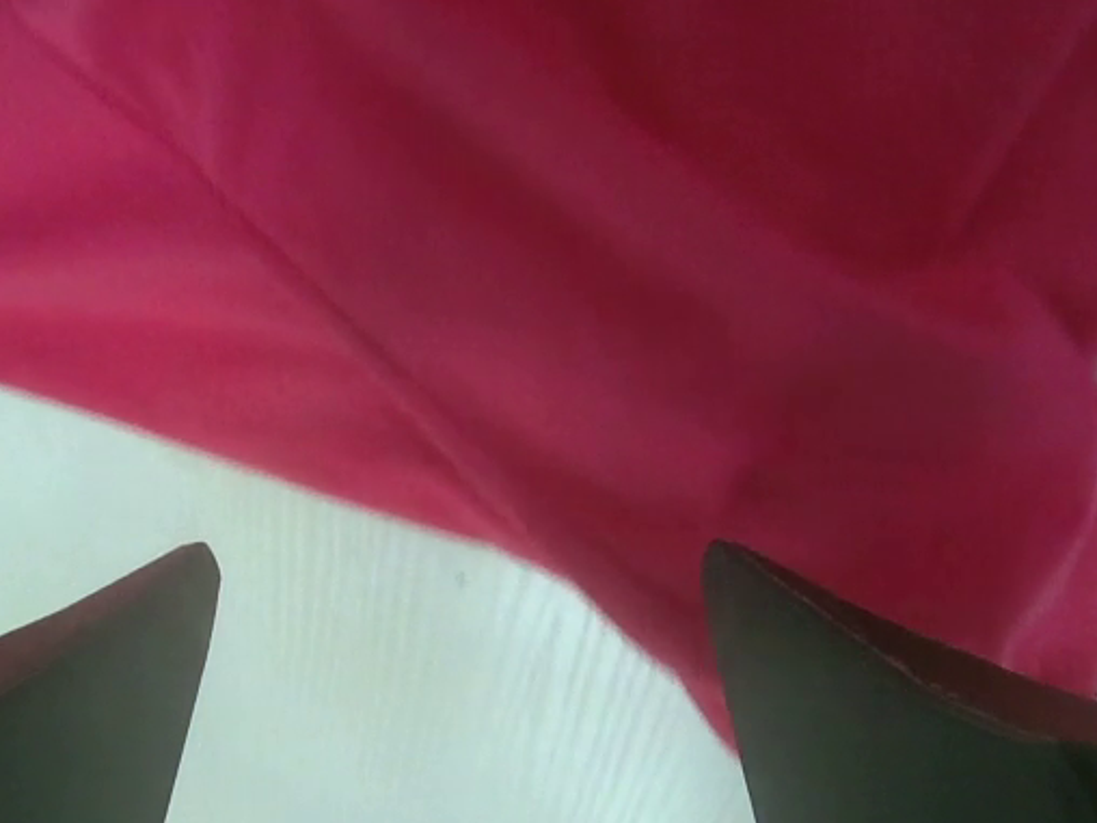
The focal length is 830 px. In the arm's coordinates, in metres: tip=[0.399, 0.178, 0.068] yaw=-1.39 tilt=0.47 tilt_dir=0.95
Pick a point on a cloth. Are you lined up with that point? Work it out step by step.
Cloth: at (594, 260)
Where the gripper would land: (512, 457)
Error right in the image ≈ 0.013 m
Error up in the image ≈ 0.042 m
Image right, in the arm's axes = (cos(yaw), sin(yaw)) = (cos(-1.39), sin(-1.39)) = (0.180, -0.984)
Image up, in the arm's axes = (-sin(yaw), cos(yaw)) = (0.984, 0.180)
Move = error right * image right + error up * image up = 0.013 * (0.180, -0.984) + 0.042 * (0.984, 0.180) = (0.044, -0.005) m
New position = tip + move = (0.399, 0.178) + (0.044, -0.005) = (0.443, 0.173) m
Length of the move = sqrt(0.044^2 + (-0.005)^2) = 0.044 m
Lined up (within 0.02 m)? 0.044 >= 0.02, so no
